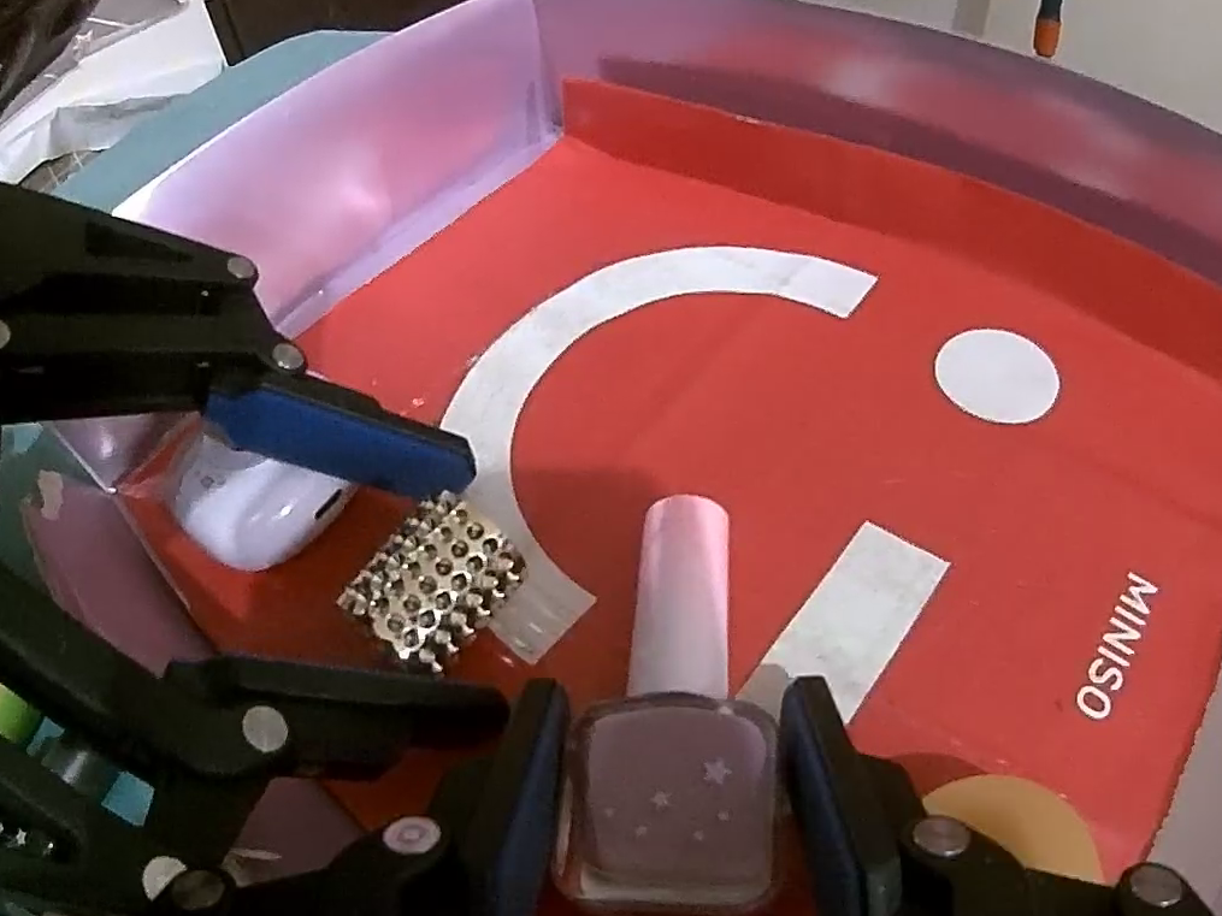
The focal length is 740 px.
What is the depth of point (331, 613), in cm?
14.9
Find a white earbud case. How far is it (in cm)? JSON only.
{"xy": [249, 508], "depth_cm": 13.9}
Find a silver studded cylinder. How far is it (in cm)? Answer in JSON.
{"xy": [436, 598], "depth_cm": 12.7}
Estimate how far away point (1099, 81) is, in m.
0.14
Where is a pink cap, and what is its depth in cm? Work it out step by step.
Location: (682, 600)
Edges: (636, 596), (727, 597)
Apparent span = √((727 − 636)² + (597 − 596)²) = 91 px
Physical span ≈ 1.6 cm
Depth = focal length × physical span / apparent span = 740 × 1.6 / 91 = 13.0 cm
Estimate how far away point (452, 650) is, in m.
0.13
